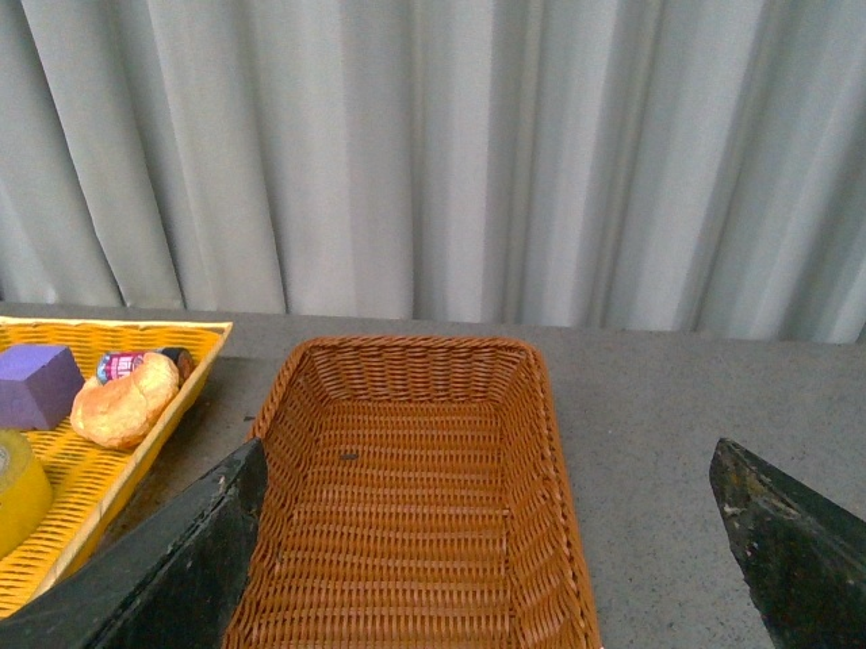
[INFO] the brown basket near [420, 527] along-axis offset from the gripper tips: 0.201 metres
[INFO] the brown basket left/right from fingers: 0.019 metres left
[INFO] the brown basket vertical alignment error from the gripper axis, hand camera: 0.262 metres down
